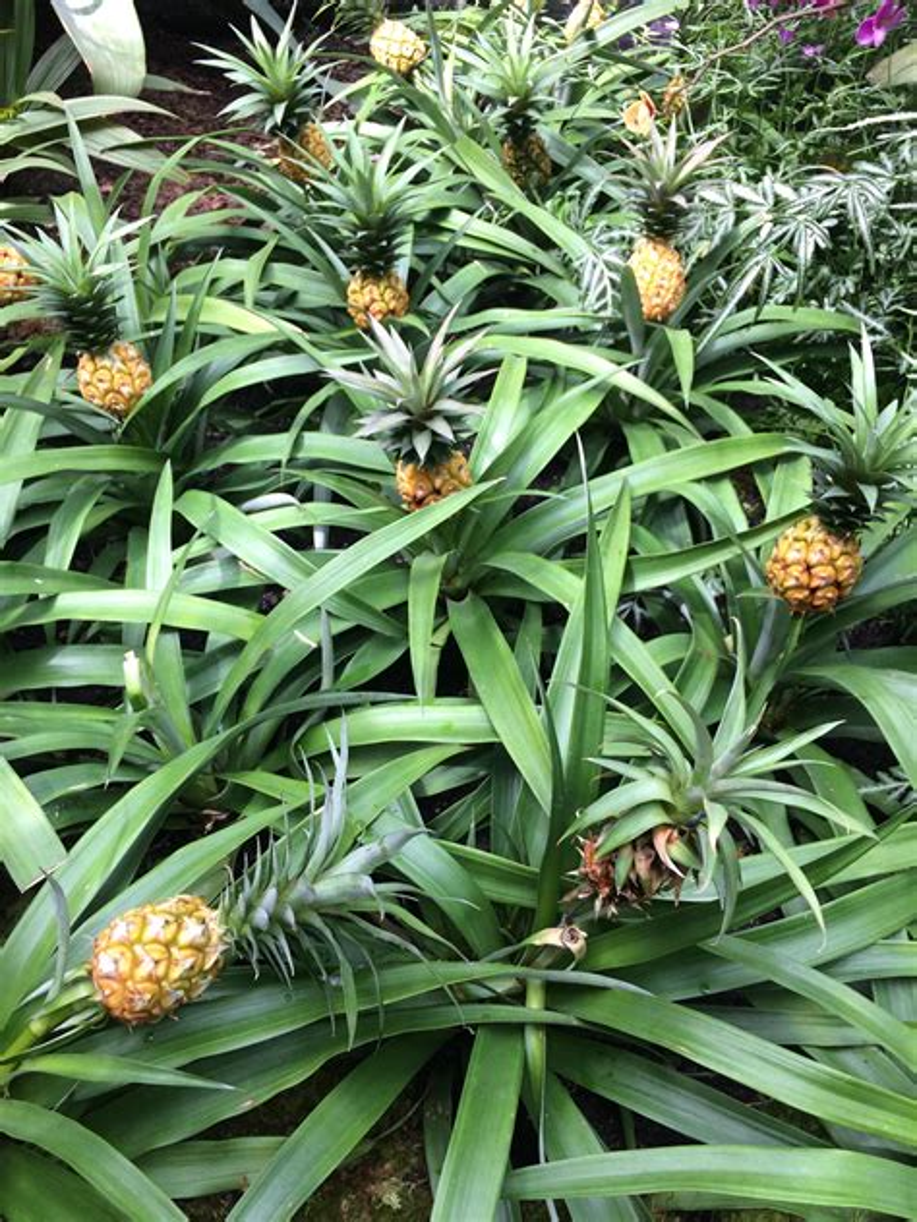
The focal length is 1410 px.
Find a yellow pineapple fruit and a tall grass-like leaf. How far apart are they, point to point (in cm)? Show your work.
Yellow pineapple fruit: pixel (662, 217), depth ≈ 161.4 cm
Tall grass-like leaf: pixel (503, 693), depth ≈ 136.0 cm
Offset in the image plane ≈ 56.4 cm
Depth offset = 161.4 - 136.0 = 25.4 cm
Straight-line distance = sqrt(offset in the image plane^2 + depth offset^2) = sqrt(56.4^2 + 25.4^2) = 61.9 cm
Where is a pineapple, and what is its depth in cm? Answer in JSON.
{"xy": [244, 919], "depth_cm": 113.3}
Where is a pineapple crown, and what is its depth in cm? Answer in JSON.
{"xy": [703, 789], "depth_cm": 106.2}
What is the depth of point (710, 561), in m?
1.447
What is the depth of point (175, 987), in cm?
110.8
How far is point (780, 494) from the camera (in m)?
1.560
